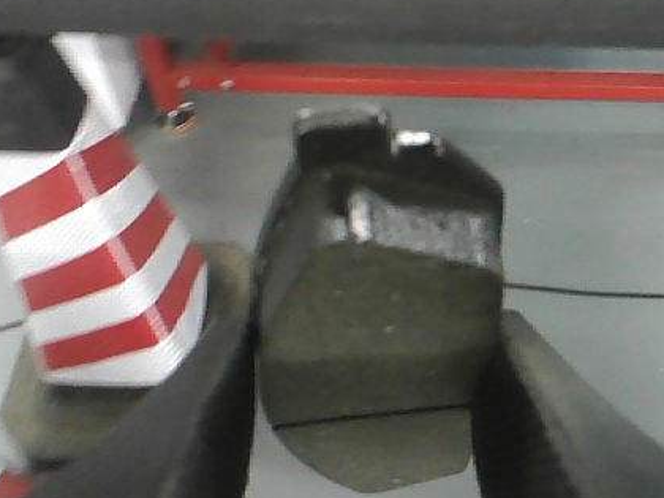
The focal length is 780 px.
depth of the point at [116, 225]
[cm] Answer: It's roughly 96.4cm from the lens.
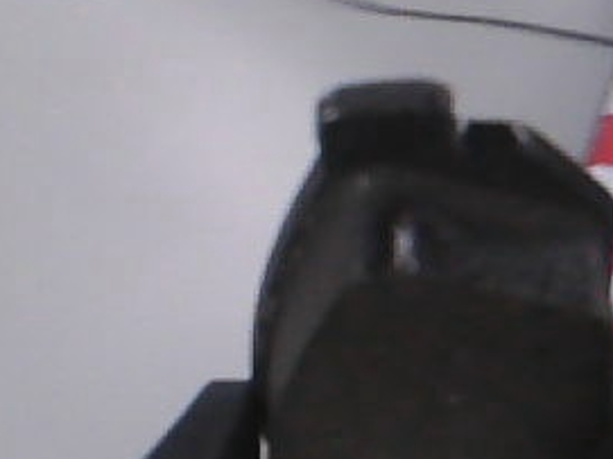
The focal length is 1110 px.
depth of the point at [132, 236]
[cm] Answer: It's roughly 145.1cm from the lens.
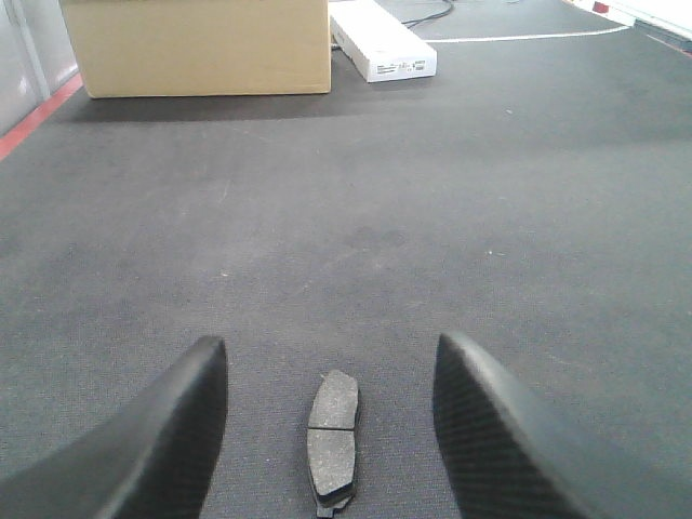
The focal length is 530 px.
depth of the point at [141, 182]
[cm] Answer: It's roughly 71.9cm from the lens.
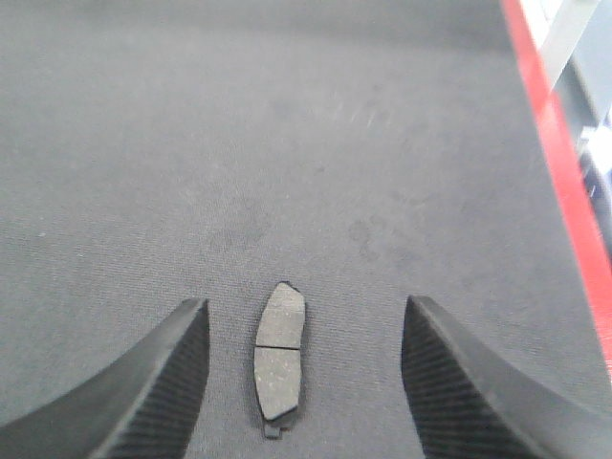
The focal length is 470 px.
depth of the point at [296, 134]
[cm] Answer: It's roughly 49.4cm from the lens.
